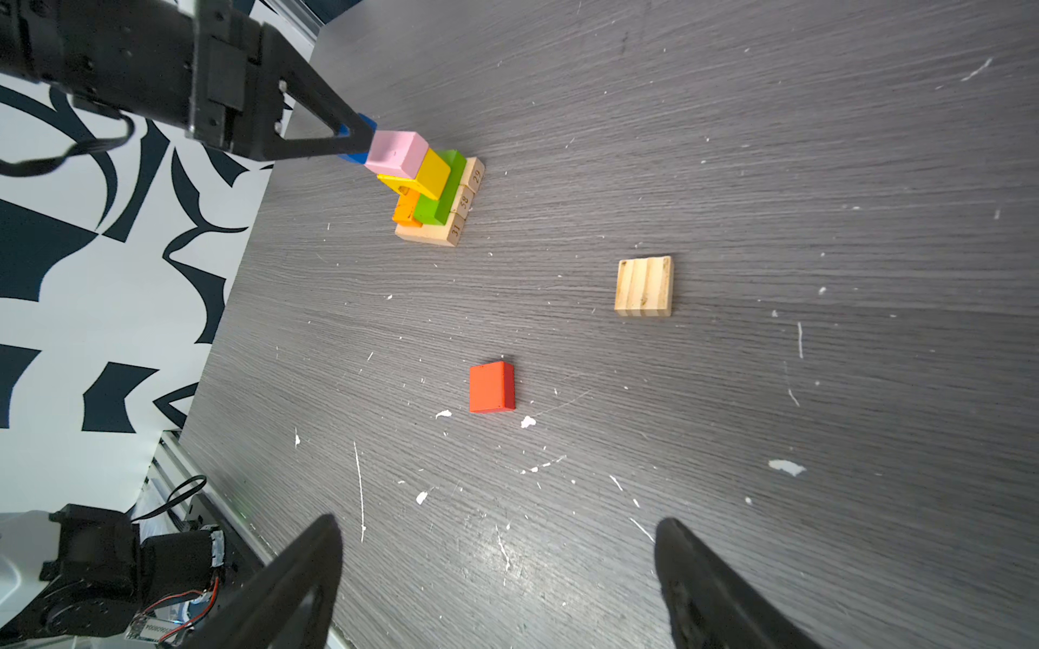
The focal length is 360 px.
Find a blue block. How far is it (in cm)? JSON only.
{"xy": [359, 158], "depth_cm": 27.2}
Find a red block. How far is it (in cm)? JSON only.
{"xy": [492, 379], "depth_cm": 25.0}
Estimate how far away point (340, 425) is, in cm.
36.4
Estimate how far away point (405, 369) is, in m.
0.328
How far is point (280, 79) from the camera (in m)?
0.207
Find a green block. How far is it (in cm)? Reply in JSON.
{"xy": [431, 210], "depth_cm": 30.6}
